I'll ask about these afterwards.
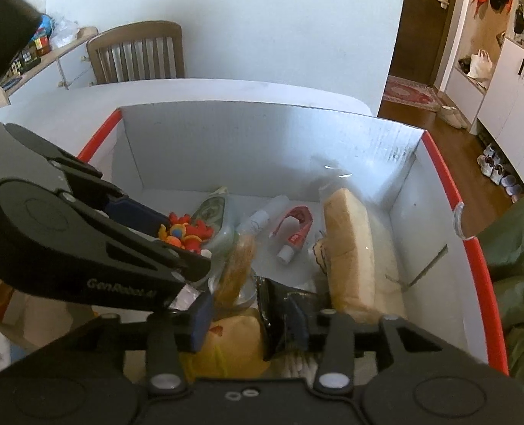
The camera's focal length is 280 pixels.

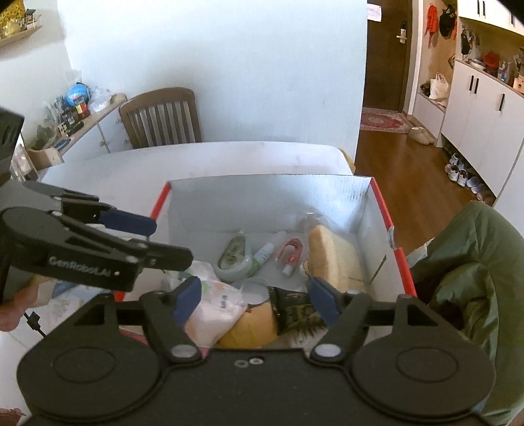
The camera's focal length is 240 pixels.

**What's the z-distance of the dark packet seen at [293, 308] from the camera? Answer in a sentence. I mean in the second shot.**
The dark packet seen at [293, 308] sits about 0.231 meters away.

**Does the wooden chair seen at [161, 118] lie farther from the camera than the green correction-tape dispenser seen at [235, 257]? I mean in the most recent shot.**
yes

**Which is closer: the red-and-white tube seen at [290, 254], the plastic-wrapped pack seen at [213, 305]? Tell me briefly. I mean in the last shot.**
The plastic-wrapped pack, by the look of it.

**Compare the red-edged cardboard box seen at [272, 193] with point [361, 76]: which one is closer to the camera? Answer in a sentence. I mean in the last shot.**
That's the red-edged cardboard box seen at [272, 193].

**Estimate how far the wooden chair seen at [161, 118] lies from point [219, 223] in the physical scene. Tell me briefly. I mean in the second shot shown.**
1.033 meters

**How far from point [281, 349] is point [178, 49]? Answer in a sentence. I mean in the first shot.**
The distance is about 1.084 meters.

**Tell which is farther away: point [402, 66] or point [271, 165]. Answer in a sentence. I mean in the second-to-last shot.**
I think point [402, 66].

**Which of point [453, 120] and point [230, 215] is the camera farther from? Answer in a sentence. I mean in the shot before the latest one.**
I think point [453, 120].

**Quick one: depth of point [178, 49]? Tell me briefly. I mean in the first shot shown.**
Around 0.915 meters.

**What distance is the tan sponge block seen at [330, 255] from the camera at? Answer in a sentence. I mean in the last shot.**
The depth is 0.251 meters.

